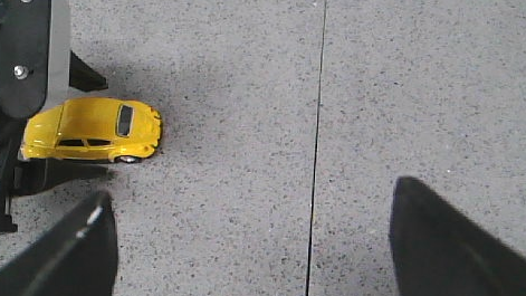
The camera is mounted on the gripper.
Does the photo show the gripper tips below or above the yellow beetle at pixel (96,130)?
below

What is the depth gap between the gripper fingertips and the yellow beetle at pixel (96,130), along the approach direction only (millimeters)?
266 mm

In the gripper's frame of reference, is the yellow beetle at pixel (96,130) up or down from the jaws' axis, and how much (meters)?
0.109 m down

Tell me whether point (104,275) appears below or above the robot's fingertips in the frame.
below

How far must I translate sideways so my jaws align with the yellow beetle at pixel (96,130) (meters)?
0.116 m to the left

